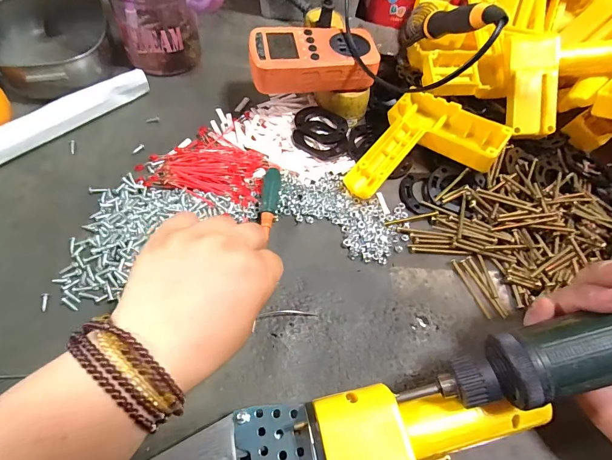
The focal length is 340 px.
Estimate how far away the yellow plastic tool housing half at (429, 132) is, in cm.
33.6
